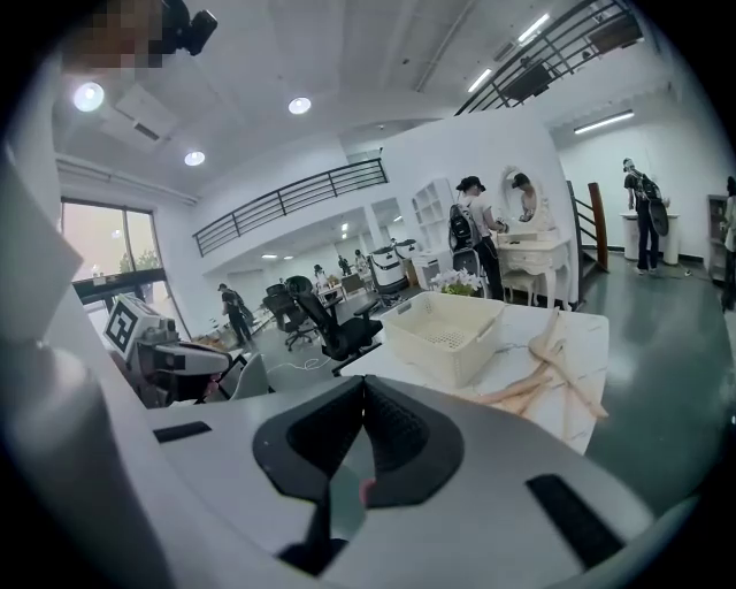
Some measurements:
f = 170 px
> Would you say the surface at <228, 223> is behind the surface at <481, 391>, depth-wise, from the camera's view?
yes
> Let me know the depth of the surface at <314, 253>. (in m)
5.48
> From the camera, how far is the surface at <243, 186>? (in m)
3.86
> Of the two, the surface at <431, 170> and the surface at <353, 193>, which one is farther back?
surface at <353, 193>
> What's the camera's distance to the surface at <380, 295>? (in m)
4.20
